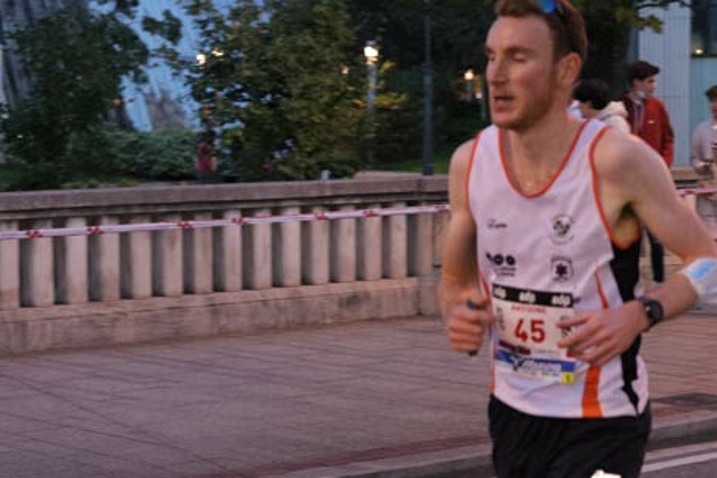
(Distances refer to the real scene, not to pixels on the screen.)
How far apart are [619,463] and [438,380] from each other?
799cm

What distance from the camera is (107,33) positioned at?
20.9 meters

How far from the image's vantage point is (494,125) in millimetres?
4724

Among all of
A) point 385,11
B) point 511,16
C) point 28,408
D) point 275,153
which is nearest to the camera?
point 511,16

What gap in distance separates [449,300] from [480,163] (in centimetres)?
37

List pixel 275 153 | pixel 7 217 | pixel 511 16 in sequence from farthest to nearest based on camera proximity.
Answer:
pixel 275 153, pixel 7 217, pixel 511 16

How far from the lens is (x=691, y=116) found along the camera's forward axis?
4538cm

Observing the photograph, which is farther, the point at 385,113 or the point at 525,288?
the point at 385,113

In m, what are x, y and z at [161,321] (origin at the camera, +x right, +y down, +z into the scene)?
(-1.38, 0.58, 14.34)

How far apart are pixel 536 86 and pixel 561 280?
0.44 meters

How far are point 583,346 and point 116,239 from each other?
10.1m

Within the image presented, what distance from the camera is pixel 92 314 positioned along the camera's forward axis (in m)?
14.0

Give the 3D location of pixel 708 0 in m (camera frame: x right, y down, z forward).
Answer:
(7.76, -5.30, 44.68)

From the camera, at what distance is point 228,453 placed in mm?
9881

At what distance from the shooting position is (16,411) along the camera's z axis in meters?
11.2

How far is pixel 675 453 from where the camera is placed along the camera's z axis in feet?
33.9

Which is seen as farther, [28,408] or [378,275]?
[378,275]

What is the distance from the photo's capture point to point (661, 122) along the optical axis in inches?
667

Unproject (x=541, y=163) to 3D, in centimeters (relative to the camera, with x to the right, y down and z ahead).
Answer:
(41, -17, 456)

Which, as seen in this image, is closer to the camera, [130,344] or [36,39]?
[130,344]

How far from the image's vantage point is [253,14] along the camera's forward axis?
57.6 feet

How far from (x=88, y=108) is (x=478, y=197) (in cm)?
1494

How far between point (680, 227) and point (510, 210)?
1.29 feet
